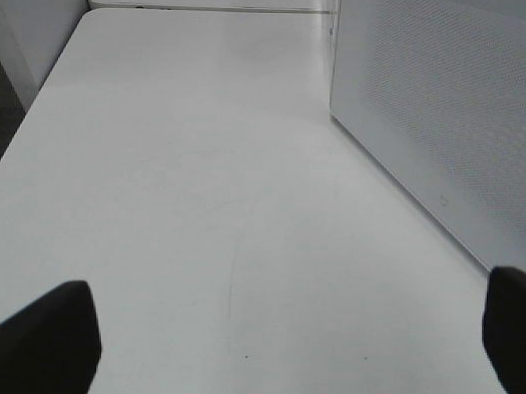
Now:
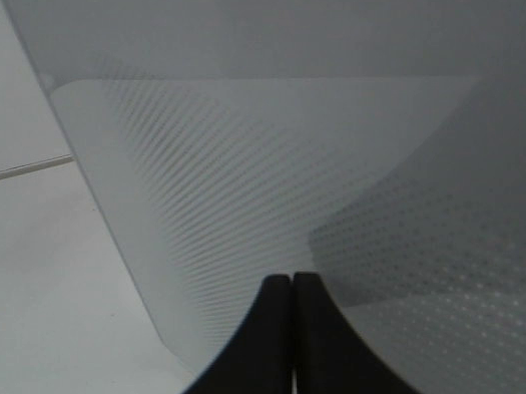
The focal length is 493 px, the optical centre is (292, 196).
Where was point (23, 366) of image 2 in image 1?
[259, 99]
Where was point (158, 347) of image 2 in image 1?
[328, 111]
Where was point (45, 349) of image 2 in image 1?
[270, 95]
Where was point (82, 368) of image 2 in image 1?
[288, 108]
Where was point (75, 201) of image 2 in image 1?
[290, 30]
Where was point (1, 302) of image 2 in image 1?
[247, 69]
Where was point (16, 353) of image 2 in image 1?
[255, 92]
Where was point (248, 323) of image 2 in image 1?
on the gripper
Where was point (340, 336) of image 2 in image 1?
on the gripper
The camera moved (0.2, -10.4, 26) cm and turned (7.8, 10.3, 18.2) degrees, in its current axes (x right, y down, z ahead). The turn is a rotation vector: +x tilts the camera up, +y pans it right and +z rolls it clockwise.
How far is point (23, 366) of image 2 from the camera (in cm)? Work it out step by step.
Same point in image 1: (259, 99)
Lens distortion: small
With the camera's turn undone = (259, 99) rotated by (-7.8, -10.3, -18.2) degrees = (152, 194)
Parallax in y = 194 − 366 = -172 px
Pixels from centre = 194 − 196 = -2 px
Depth = (focal length × move down − pixels from centre × move ahead) / parallax = (493 × (-10.4) − (-2) × 26) / (-172) = (-5127.2 − (-52)) / (-172) = -5075.2 / (-172) = 29.5 cm
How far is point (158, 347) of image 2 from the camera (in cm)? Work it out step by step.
Same point in image 1: (328, 111)
Lens distortion: small
With the camera's turn undone = (328, 111) rotated by (-7.8, -10.3, -18.2) degrees = (223, 185)
Parallax in y = 185 − 347 = -162 px
Pixels from centre = 185 − 196 = -11 px
Depth = (focal length × move down − pixels from centre × move ahead) / parallax = (493 × (-10.4) − (-11) × 26) / (-162) = (-5127.2 − (-286)) / (-162) = -4841.2 / (-162) = 29.9 cm
